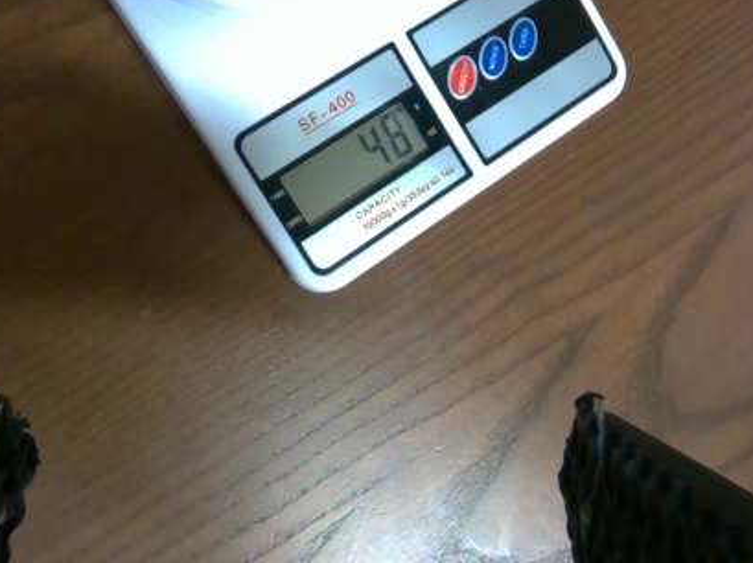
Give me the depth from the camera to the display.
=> about 8.1 inches
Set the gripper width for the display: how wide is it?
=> about 0.8 inches
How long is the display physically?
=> about 2.0 inches
